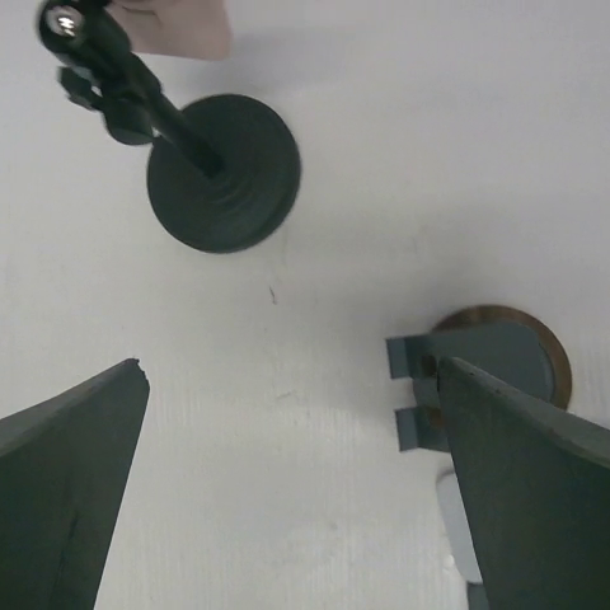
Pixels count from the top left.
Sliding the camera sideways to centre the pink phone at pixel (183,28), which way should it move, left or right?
Left

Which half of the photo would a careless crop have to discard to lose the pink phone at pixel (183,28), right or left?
Left

